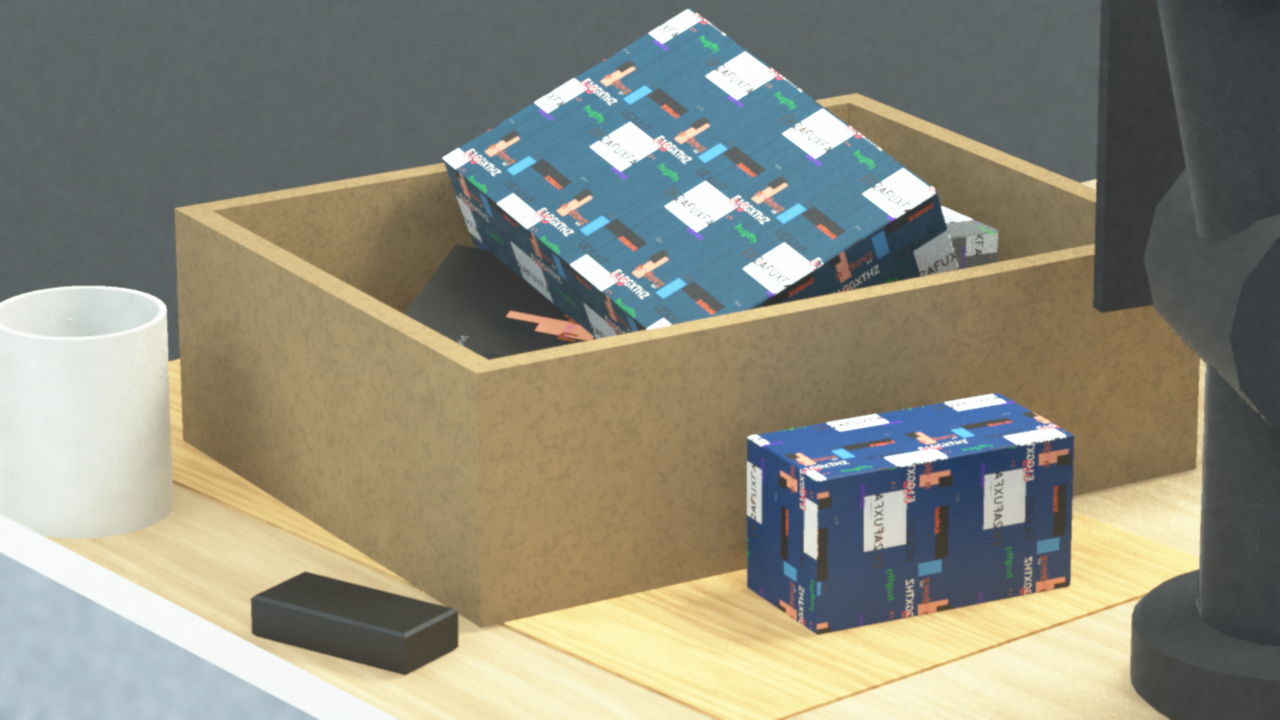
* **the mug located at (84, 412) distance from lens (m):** 2.3
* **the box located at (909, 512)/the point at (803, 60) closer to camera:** box located at (909, 512)
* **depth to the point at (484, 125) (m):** 6.4
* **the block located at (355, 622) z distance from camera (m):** 2.2
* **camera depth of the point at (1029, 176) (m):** 2.5
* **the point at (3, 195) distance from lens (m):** 6.1
